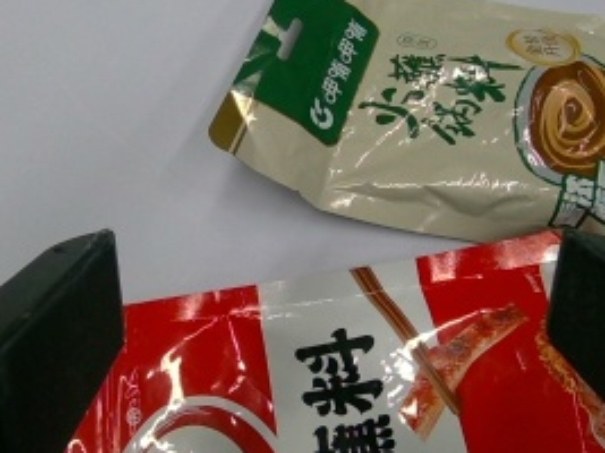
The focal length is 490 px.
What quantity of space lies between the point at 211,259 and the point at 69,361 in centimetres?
11.6

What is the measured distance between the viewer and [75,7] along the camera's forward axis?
0.805ft

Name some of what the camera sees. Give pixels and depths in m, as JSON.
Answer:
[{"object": "red seasoning packet", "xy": [390, 404], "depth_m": 0.157}]

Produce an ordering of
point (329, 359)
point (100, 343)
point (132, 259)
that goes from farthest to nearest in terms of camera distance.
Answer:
point (132, 259) > point (329, 359) > point (100, 343)

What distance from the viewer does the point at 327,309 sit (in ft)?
0.568

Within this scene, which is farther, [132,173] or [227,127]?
[132,173]

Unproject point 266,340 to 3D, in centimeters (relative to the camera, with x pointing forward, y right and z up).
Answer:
(17.2, -1.3, -4.0)

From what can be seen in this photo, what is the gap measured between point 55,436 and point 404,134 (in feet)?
0.543

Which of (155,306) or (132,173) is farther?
(132,173)

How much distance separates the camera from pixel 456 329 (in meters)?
0.163

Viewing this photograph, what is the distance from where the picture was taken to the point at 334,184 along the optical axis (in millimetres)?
194

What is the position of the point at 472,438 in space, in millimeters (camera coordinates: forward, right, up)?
(149, 51, -63)

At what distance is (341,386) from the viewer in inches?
6.39

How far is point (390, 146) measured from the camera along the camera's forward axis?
199mm

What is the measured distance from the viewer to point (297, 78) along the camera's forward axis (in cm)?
20.1

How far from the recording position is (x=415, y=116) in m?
0.204

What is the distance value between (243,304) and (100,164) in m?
0.092
